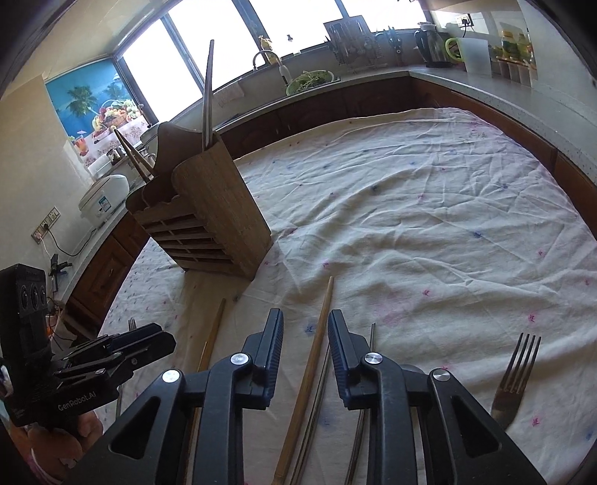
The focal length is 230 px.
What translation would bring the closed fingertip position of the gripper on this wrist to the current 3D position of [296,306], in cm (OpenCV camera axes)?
(-0.7, 0.8, 6.7)

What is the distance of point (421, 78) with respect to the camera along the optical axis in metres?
0.633

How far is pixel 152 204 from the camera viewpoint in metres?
0.199

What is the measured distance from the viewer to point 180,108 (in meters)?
1.635

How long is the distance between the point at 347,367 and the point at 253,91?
6.046 ft

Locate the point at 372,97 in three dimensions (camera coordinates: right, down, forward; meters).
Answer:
(0.343, -0.783, 0.897)

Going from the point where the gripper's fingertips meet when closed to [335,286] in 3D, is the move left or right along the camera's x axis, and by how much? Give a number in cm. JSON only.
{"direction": "right", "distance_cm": 2.7}

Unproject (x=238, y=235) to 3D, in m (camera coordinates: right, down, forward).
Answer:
(-0.065, -0.020, 0.222)

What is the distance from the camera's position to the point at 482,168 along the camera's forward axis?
21.7 centimetres

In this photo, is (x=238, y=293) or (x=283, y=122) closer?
(x=238, y=293)

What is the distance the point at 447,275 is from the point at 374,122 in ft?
1.206

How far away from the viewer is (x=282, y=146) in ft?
1.491

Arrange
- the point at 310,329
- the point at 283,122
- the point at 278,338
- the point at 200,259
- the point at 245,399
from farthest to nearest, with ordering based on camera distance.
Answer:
the point at 283,122
the point at 200,259
the point at 310,329
the point at 278,338
the point at 245,399

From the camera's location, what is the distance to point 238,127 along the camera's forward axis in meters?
1.108

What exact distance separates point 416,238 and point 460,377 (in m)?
0.129

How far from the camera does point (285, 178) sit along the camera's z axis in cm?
37.8

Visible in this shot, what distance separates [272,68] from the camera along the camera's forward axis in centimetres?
121.2

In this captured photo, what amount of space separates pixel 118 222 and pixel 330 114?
1.192 meters

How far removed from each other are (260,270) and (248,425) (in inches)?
6.24

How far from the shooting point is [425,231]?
196 mm

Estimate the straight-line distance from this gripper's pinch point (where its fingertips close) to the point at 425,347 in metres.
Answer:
0.086

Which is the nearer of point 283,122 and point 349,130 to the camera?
point 349,130

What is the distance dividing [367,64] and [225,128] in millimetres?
972

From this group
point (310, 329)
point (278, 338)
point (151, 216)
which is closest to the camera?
point (278, 338)

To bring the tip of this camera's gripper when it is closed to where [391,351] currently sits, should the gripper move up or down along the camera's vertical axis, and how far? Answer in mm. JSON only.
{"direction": "down", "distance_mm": 30}

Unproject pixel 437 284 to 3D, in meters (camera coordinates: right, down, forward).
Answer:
(0.106, 0.022, 0.158)

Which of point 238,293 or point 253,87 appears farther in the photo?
point 253,87
